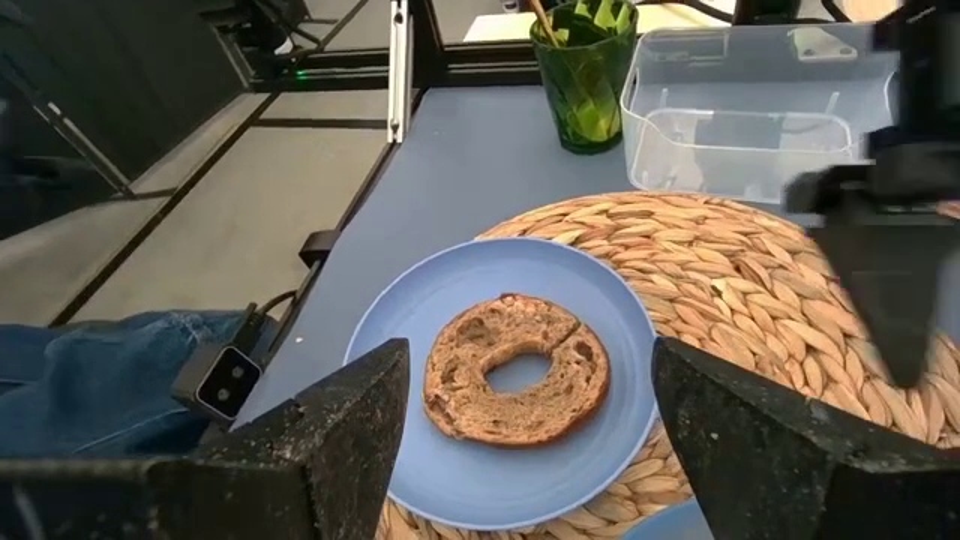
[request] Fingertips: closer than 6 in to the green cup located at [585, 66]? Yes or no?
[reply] no
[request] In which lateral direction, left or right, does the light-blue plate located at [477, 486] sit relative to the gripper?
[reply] It's left for the light-blue plate located at [477, 486].
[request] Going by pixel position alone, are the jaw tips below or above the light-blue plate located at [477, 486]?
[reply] The jaw tips appear above the light-blue plate located at [477, 486] in the photo.
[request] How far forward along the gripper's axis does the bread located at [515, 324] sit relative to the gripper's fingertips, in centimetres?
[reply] That'd be 18.7 cm.
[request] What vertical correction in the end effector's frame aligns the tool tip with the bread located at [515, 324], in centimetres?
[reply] You'd move 8.5 cm down.
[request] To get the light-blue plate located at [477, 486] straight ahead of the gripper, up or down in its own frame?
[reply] Shift down.
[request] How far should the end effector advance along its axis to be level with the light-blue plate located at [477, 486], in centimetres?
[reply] 11.5 cm ahead.
